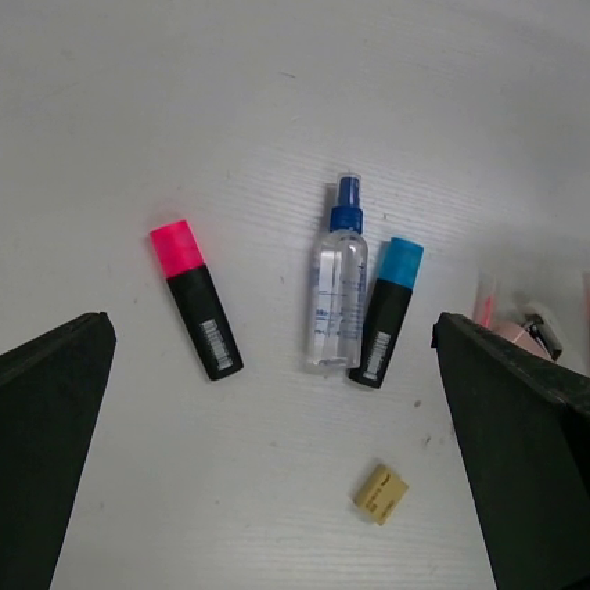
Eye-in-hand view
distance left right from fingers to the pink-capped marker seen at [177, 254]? 6.8 centimeters to the left, roughly.
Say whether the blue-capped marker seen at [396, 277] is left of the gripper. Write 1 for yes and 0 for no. 0
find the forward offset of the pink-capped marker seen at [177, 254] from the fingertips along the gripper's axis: The pink-capped marker seen at [177, 254] is 14.1 centimeters ahead.
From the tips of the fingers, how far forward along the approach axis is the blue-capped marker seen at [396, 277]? I'd say 14.9 centimeters.
